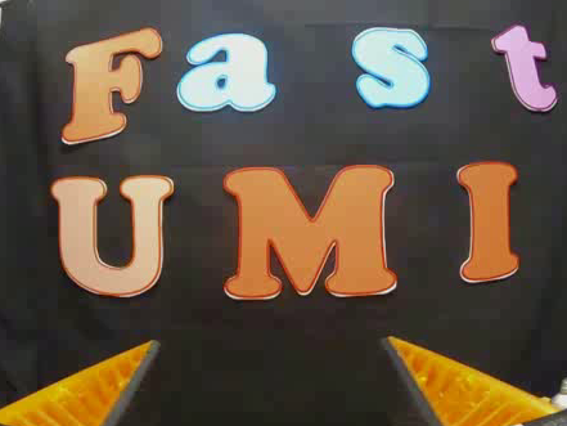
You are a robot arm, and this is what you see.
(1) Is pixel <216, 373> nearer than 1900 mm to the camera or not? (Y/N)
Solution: Y
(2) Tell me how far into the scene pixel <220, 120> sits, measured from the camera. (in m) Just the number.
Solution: 0.900
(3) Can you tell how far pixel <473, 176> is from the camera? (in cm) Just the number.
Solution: 90.2
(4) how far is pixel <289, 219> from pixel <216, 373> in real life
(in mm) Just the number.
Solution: 414
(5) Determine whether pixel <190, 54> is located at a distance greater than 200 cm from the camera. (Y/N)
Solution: N
